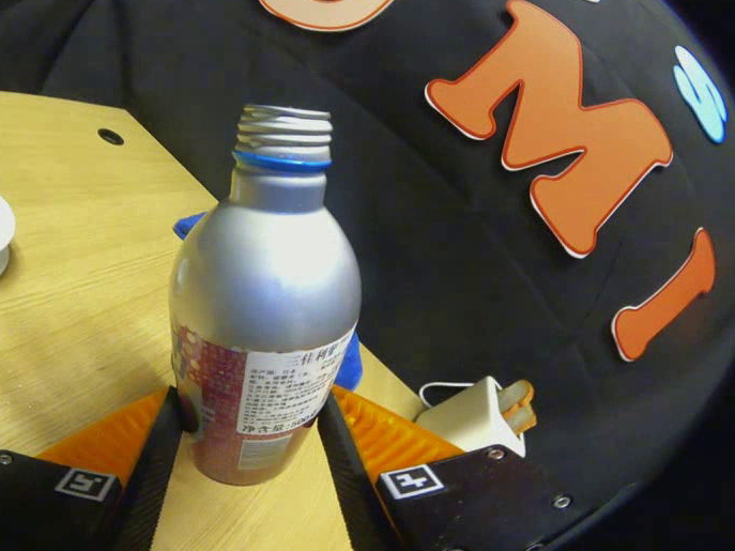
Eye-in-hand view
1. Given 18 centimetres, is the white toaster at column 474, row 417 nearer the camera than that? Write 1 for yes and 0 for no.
0
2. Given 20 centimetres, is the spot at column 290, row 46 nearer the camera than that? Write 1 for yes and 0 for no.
0
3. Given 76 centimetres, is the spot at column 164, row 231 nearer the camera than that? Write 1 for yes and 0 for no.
1
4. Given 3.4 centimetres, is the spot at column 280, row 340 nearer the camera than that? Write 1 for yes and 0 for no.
0
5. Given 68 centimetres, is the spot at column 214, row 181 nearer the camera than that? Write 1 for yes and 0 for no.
1
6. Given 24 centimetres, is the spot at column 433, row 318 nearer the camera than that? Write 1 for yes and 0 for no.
0
